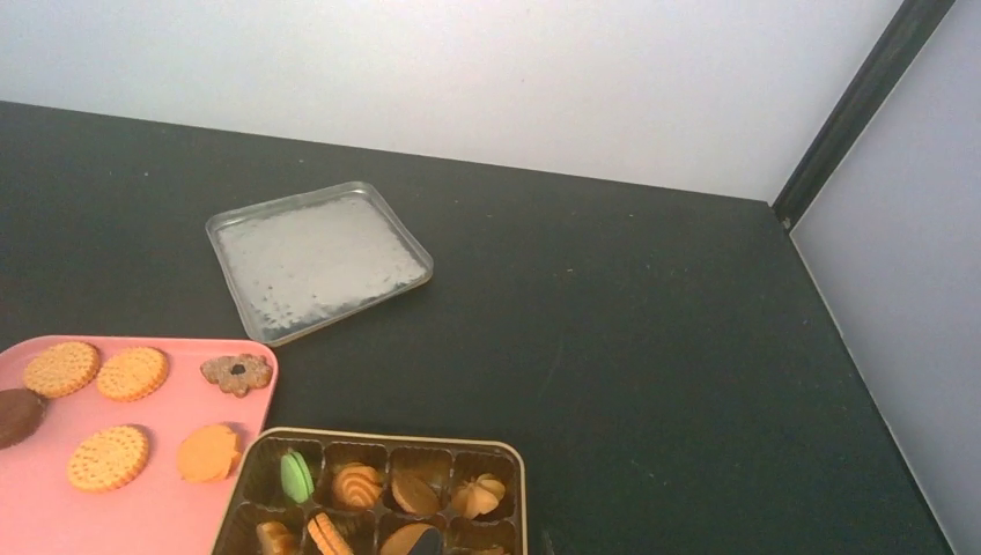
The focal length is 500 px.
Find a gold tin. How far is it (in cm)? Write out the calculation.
Position in the image: (448, 461)
Edge pixels: (234, 491), (525, 491)
Size in the image = 525 - 234 = 291 px
True size: about 17.9 cm
Distance from the camera = focal length * true size / size in the image = 500 * 17.9 / 291 = 30.8 cm
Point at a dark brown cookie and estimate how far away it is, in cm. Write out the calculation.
Position in the image: (240, 372)
Edge pixels: (207, 379), (270, 372)
Size in the image = sqrt((270 - 207)^2 + (379 - 372)^2) = 63 px
True size: about 4.9 cm
Distance from the camera = focal length * true size / size in the image = 500 * 4.9 / 63 = 38.9 cm
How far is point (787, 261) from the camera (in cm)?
58.6
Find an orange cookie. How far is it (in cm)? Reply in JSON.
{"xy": [131, 378], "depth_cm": 38.8}
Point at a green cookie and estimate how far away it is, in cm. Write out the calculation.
Position in the image: (294, 473)
Edge pixels: (289, 451), (302, 502)
Size in the image = sqrt((302 - 289)^2 + (502 - 451)^2) = 53 px
True size: about 3.3 cm
Distance from the camera = focal length * true size / size in the image = 500 * 3.3 / 53 = 31.1 cm
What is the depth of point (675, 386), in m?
0.45
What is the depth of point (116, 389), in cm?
38.0
